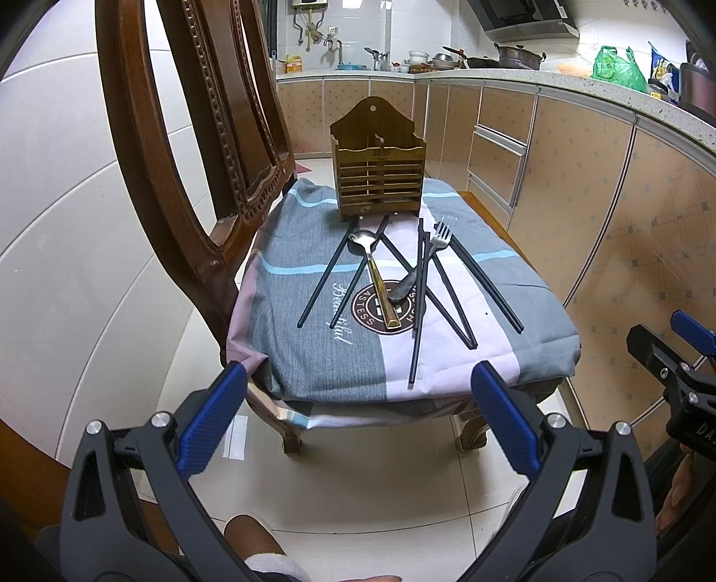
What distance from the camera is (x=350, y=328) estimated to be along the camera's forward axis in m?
0.280

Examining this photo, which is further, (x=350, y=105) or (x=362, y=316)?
(x=350, y=105)

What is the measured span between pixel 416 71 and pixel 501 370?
2.348 metres

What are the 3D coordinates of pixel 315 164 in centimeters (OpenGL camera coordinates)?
(-35.0, 97.7, -209.1)

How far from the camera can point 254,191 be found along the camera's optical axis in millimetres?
322

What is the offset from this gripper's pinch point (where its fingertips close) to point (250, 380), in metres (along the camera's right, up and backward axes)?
(-0.092, -0.048, -0.081)

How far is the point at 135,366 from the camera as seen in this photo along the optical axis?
511 mm

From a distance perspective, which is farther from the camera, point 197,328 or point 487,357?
point 197,328

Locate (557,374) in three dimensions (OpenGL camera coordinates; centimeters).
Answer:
(21.0, -9.6, -22.2)

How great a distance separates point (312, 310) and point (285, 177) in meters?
0.270

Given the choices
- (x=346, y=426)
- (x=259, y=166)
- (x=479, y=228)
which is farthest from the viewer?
(x=479, y=228)

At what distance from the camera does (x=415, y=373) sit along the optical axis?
0.777 ft

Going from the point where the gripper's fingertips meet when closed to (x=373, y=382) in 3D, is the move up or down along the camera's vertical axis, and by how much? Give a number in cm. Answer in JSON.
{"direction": "down", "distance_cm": 5.4}

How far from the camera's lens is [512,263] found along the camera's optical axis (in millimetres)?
342

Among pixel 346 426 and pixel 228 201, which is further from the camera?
pixel 228 201

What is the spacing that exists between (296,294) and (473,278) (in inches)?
8.70

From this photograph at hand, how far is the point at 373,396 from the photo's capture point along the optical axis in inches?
9.01

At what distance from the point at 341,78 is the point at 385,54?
513 mm

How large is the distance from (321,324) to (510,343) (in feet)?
0.651

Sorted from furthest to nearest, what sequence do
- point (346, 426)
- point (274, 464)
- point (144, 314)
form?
point (144, 314), point (274, 464), point (346, 426)

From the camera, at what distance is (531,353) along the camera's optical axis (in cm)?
23.4

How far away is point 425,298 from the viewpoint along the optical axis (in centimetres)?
30.6

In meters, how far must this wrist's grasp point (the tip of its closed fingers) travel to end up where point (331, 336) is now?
0.147

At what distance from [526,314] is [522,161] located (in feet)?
2.447

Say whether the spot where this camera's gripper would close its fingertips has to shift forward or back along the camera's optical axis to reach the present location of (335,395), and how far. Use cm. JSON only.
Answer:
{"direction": "forward", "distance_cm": 10.0}

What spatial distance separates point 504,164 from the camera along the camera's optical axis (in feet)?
2.816

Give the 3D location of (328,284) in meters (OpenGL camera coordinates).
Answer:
(-0.037, -0.001, -0.334)
